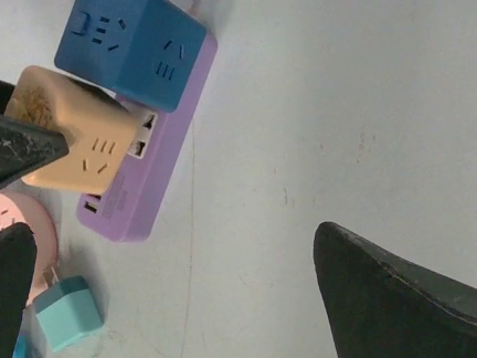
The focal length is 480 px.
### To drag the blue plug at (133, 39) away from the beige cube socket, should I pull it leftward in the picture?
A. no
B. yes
A

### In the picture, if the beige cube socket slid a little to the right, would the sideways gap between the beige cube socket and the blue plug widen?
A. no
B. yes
A

